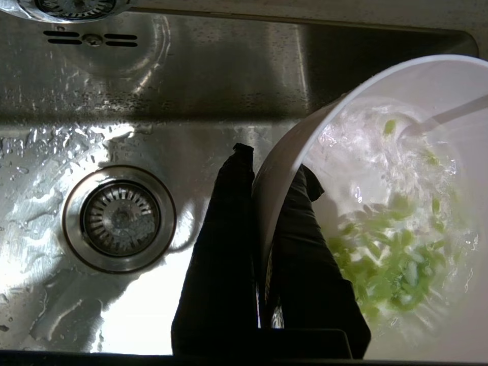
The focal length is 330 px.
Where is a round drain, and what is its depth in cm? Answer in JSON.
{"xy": [118, 210], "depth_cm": 36.1}
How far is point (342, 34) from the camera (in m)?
0.205
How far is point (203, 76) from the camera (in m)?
0.268
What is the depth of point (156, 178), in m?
0.367
